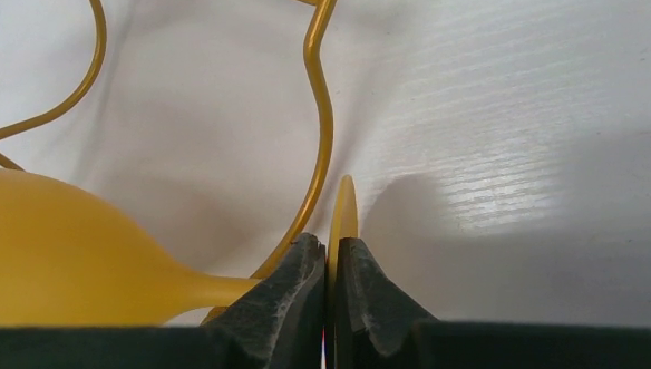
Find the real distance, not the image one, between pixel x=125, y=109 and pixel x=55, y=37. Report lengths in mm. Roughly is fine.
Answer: about 75 millimetres
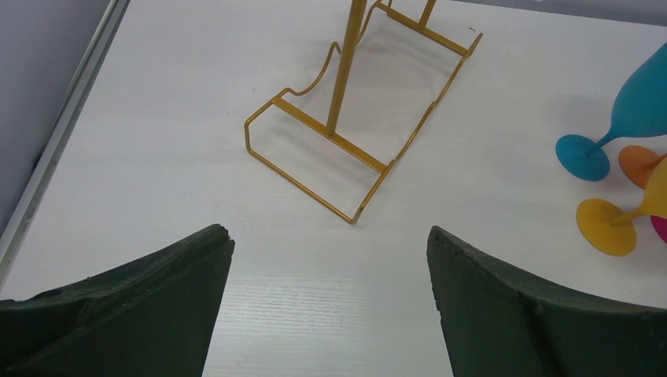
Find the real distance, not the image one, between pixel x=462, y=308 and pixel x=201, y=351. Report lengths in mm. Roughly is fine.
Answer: about 90 millimetres
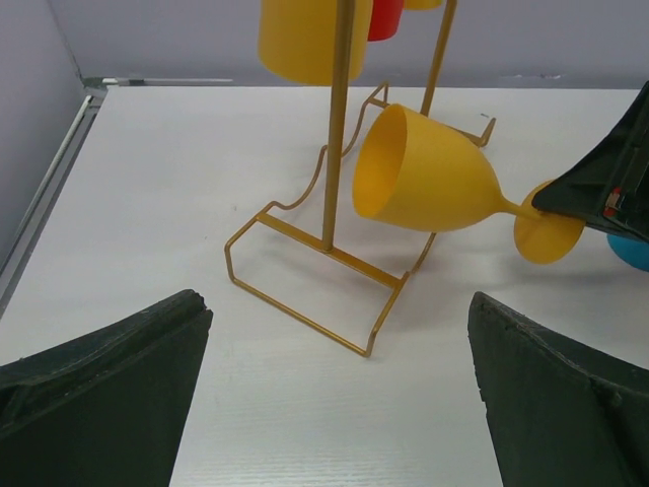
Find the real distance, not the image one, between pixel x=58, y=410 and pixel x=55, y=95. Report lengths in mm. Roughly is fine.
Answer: about 648 millimetres
